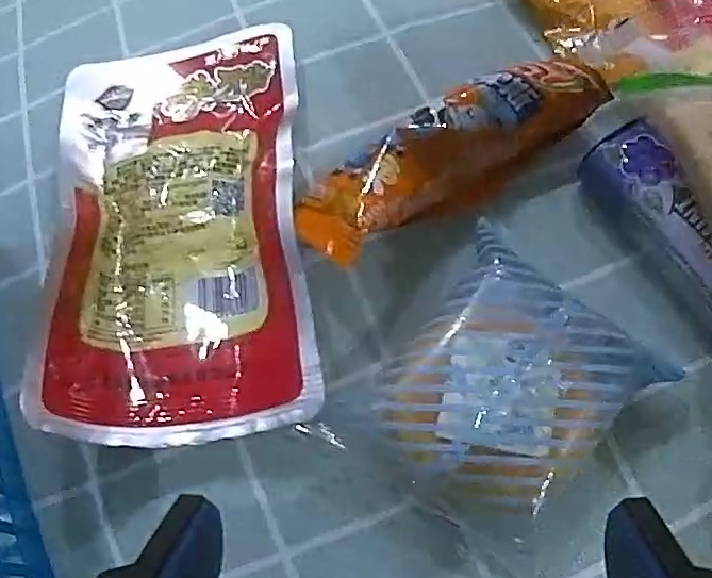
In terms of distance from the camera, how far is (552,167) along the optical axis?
18.6 cm

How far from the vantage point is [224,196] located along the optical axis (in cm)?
18.3

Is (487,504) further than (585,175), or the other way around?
(585,175)

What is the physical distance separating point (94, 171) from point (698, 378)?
0.186m

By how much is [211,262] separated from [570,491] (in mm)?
111

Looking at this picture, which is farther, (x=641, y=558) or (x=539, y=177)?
(x=539, y=177)

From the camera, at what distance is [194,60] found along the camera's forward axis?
21.0cm

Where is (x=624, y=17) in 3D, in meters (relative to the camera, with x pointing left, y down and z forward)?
(-0.092, -0.097, 0.202)

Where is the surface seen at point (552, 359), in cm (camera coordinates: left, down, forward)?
(-4.5, 1.6, 14.5)

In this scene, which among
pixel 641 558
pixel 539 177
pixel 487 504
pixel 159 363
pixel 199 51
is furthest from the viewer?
pixel 199 51

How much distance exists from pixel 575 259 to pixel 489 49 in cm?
8.1

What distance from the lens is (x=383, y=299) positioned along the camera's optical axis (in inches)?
6.88

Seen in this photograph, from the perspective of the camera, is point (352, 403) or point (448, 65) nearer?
point (352, 403)

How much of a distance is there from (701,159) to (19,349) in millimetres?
200

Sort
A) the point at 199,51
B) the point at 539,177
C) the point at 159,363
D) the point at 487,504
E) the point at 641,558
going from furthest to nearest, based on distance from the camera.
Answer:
1. the point at 199,51
2. the point at 539,177
3. the point at 159,363
4. the point at 487,504
5. the point at 641,558

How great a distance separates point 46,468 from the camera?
0.164m

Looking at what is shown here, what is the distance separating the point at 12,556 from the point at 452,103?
6.43 inches

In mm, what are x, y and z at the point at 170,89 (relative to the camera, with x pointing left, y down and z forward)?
(62, -66, 205)

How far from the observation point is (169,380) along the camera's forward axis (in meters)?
0.159

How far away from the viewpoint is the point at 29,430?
0.168m

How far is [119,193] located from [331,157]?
0.211ft

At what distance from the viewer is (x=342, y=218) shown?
16.1 cm

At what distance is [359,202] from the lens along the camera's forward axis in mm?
157
